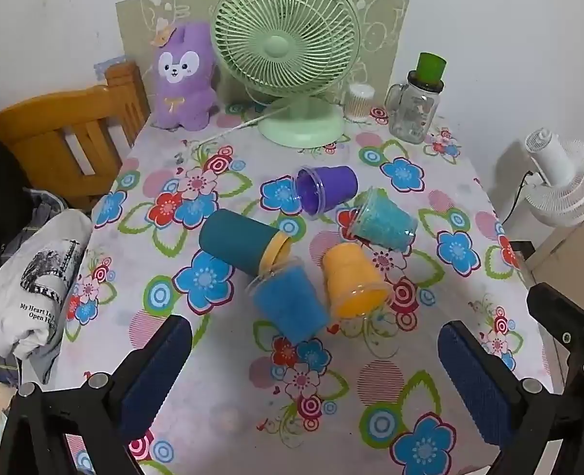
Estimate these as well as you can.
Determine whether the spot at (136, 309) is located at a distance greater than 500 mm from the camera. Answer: no
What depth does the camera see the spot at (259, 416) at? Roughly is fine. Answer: 285 mm
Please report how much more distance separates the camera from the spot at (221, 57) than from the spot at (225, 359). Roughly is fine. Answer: 73 mm
